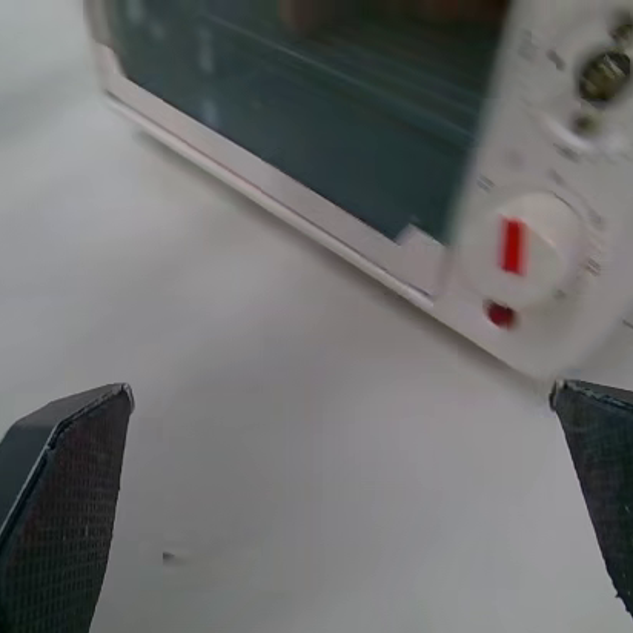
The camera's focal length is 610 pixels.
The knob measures 0.04 meters across.
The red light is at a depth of 0.23 meters.
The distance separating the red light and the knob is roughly 0.04 meters.
